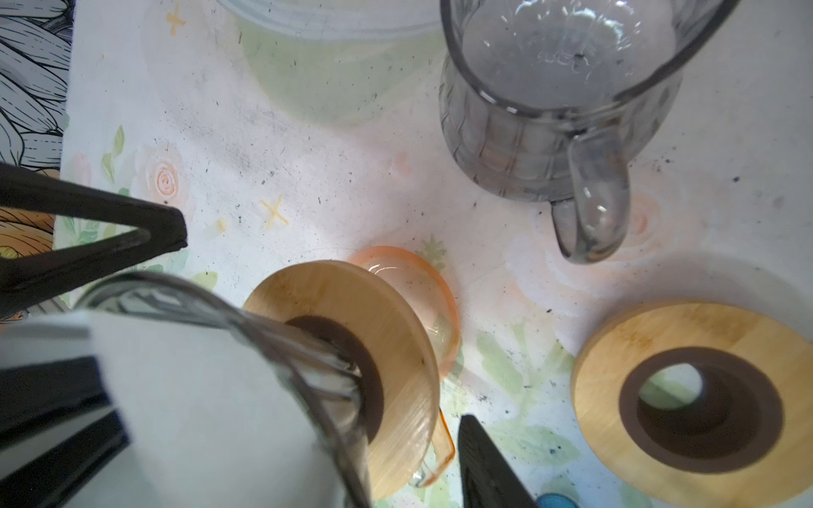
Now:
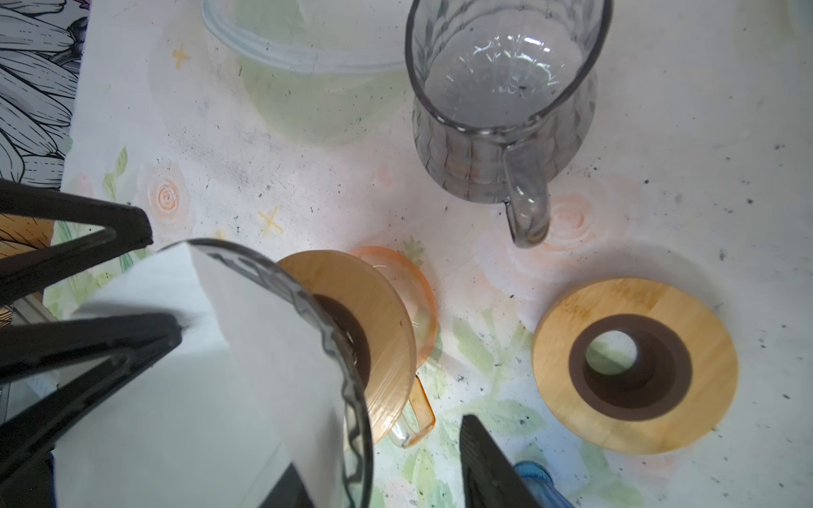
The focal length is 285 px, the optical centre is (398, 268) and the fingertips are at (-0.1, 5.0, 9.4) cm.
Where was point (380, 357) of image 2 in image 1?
[396, 399]
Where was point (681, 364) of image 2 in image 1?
[769, 413]
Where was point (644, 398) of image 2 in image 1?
[713, 448]
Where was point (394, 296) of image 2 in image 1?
[415, 325]
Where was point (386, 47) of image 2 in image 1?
[409, 5]
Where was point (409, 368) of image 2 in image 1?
[431, 410]
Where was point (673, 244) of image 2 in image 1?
[764, 259]
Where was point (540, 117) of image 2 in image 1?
[630, 97]
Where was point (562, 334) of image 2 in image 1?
[613, 364]
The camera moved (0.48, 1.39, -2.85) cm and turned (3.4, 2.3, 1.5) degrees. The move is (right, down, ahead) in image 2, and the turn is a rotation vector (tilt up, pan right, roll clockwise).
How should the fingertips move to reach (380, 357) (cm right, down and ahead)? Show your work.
Match in image 1: (396, 399)
Lens distortion: small
Corrected for the turn = (396, 399) rotated by (-3.4, -2.3, -1.5) degrees = (388, 420)
Parallax in y = 420 − 357 = 63 px
Pixels from centre = 420 − 268 = 152 px
Depth = (focal length × move down − pixels from centre × move ahead) ÷ parallax = (285 × 1.39 − 152 × (-2.85)) ÷ 63 = (396.15 − (-433.2)) ÷ 63 = 829.35 ÷ 63 = 13.2 cm
Right of the camera ≈ -0.8 cm
Down from the camera ≈ 3.9 cm
Offset = (right, down, depth) − fingertips = (-0.8, 3.9, 13.2) − (-0.1, 5.0, 9.4) = (-0.7, -1.1, 3.8) cm
Between the fingers? no
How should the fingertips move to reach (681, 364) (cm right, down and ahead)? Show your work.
Match in image 1: (769, 413)
Lens distortion: small
Corrected for the turn = (769, 413) rotated by (-3.4, -2.3, -1.5) degrees = (754, 417)
Parallax in x = 754 − 681 = 73 px
Pixels from centre = 754 − 398 = 356 px
Depth = (focal length × move right − pixels from centre × move ahead) ÷ parallax = (285 × 0.48 − 356 × (-2.85)) ÷ 73 = (136.8 − (-1014.6)) ÷ 73 = 1151.4 ÷ 73 = 15.8 cm
Right of the camera ≈ 15.7 cm
Down from the camera ≈ 5.0 cm
Offset = (right, down, depth) − fingertips = (15.7, 5.0, 15.8) − (-0.1, 5.0, 9.4) = (15.8, 0.0, 6.4) cm
Between the fingers? no
